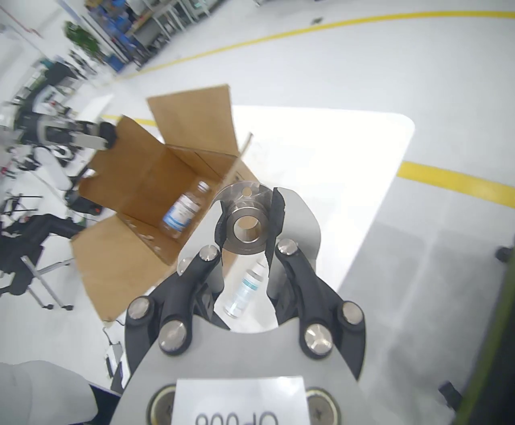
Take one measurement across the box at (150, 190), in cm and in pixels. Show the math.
Real size ≈ 41.6 cm
Opposite edges: (79, 271), (230, 101)
Size in the image = sqrt((230 - 79)^2 + (271 - 101)^2) = 227 px
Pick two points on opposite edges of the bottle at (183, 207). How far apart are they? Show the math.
Real size ≈ 6.6 cm
Opposite edges: (176, 201), (194, 215)
Size in the image = sqrt((194 - 176)^2 + (215 - 201)^2) = 23 px
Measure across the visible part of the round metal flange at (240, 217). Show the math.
Real size ≈ 4.8 cm
Opposite edges: (237, 253), (244, 181)
Size in the image = sqrt((244 - 237)^2 + (253 - 181)^2) = 72 px
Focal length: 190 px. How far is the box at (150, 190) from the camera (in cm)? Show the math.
Depth = focal length * real size / size in the image = 190 * 41.6 / 227 = 34.8 cm
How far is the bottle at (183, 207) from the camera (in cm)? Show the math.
Depth = focal length * real size / size in the image = 190 * 6.6 / 23 = 54.5 cm
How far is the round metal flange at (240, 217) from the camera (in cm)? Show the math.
Depth = focal length * real size / size in the image = 190 * 4.8 / 72 = 12.7 cm
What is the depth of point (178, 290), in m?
0.071
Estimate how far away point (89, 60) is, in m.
5.174
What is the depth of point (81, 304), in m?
1.628
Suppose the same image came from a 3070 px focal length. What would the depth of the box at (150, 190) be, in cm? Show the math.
Depth = focal length * real size / size in the image = 3070 * 41.6 / 227 = 562.6 cm
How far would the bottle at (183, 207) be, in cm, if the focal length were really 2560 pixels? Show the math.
Depth = focal length * real size / size in the image = 2560 * 6.6 / 23 = 734.6 cm
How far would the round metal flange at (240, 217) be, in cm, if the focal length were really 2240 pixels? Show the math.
Depth = focal length * real size / size in the image = 2240 * 4.8 / 72 = 149.3 cm
